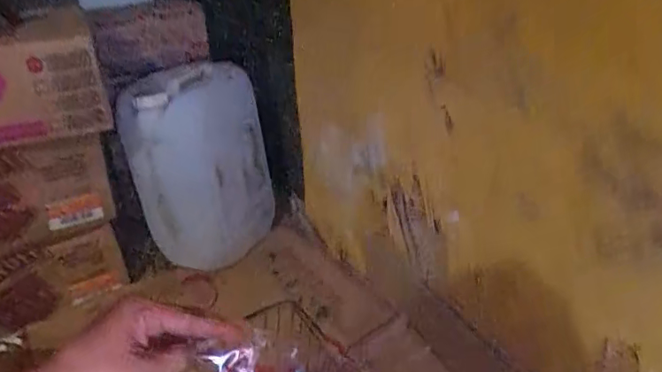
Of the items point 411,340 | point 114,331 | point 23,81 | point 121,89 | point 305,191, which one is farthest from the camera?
point 305,191

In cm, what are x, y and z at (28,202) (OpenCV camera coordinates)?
(-59.7, 3.2, 105.5)

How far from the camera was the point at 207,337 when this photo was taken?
0.380 m

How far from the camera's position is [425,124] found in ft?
2.883

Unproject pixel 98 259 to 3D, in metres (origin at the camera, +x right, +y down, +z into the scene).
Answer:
(-0.531, 0.169, 1.221)

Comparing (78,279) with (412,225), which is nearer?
(412,225)

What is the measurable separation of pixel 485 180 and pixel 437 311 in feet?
0.907

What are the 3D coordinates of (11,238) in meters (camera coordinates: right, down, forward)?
(-0.645, 0.106, 1.080)

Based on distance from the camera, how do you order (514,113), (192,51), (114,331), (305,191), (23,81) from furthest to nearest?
(305,191), (192,51), (23,81), (514,113), (114,331)

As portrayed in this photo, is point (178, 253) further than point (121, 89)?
Yes

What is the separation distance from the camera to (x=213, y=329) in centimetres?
37.8

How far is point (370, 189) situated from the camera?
1.257m

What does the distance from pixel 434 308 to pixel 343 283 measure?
0.242 m

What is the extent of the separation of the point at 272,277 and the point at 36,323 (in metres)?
0.527

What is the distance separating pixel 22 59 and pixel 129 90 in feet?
0.870

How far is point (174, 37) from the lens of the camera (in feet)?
4.363

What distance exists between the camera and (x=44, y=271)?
114.6 cm

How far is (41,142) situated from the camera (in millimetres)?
981

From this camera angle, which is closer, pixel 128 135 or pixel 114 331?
pixel 114 331

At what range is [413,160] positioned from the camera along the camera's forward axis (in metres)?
1.037

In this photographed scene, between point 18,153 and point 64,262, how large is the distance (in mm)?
289

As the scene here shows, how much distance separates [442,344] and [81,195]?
77.4 centimetres

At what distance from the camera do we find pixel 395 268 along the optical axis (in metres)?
1.121
